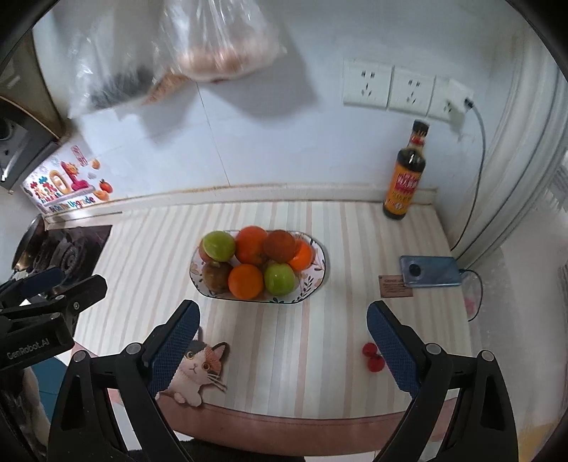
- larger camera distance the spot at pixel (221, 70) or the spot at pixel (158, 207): The spot at pixel (158, 207)
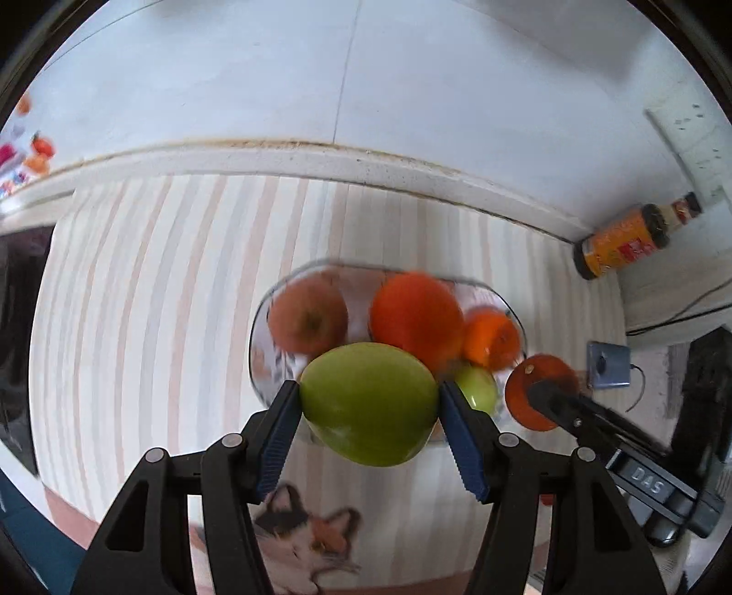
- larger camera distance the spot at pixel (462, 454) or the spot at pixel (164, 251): The spot at pixel (164, 251)
